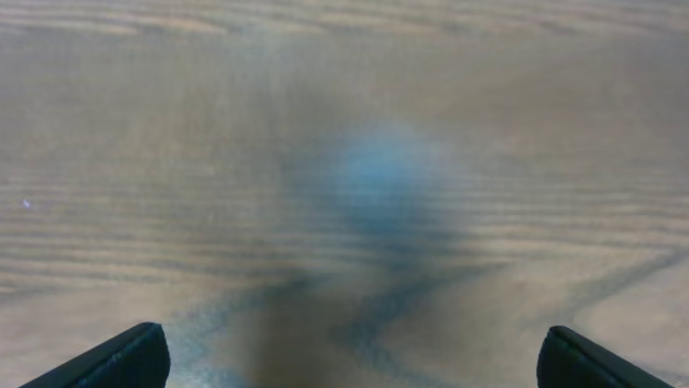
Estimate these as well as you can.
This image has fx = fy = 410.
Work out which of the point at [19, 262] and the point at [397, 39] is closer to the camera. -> the point at [19, 262]
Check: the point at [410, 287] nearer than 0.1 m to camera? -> no
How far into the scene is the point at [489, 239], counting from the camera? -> approximately 0.235 m
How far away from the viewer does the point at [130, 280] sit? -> approximately 0.214 m
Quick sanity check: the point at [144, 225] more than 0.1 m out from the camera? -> yes
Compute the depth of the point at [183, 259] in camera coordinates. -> approximately 0.221 m
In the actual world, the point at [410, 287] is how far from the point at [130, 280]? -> approximately 0.150 m
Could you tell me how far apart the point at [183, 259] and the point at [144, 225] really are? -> approximately 0.031 m
